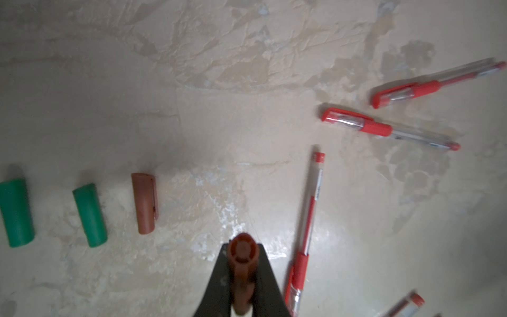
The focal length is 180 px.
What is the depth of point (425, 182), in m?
0.18
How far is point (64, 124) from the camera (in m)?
0.12
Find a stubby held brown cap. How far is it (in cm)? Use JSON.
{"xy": [242, 274], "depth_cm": 7.0}
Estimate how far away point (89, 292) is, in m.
0.14
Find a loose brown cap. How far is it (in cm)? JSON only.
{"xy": [144, 203], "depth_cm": 12.9}
